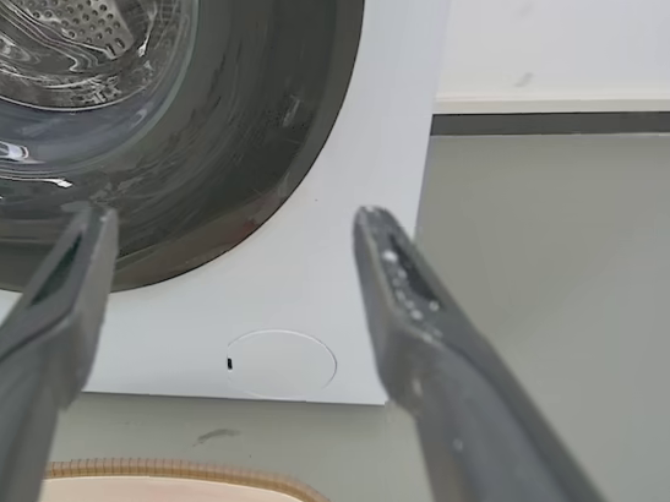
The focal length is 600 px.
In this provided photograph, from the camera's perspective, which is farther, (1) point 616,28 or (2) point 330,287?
(1) point 616,28

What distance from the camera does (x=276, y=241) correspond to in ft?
1.674

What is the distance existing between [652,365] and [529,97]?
53.2 centimetres

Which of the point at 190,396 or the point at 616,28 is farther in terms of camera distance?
the point at 616,28

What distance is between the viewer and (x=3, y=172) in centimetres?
44.4

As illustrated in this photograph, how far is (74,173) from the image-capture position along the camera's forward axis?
1.447ft

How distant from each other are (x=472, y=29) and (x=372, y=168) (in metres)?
0.670

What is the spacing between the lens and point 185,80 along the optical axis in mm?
388

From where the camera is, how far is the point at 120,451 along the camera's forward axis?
63.1 cm

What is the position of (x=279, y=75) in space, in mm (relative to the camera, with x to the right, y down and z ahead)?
(-34, -108, 362)

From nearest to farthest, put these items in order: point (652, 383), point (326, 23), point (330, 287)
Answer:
1. point (326, 23)
2. point (330, 287)
3. point (652, 383)

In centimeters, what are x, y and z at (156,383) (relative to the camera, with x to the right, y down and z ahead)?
(-19.3, 14.3, 64.2)

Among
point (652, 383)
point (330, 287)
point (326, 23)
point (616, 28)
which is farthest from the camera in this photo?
point (616, 28)

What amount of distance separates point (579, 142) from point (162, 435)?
87.7 centimetres

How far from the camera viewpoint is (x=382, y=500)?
616 millimetres

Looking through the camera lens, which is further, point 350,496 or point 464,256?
point 464,256

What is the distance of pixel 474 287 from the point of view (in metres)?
0.848

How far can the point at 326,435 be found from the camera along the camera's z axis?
668mm

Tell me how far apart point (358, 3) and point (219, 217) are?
6.98 inches

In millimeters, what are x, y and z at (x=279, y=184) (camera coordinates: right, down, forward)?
(-38, -45, 402)

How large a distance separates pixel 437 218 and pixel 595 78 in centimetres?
40.1

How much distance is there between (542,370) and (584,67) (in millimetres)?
585

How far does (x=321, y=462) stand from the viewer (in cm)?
64.3
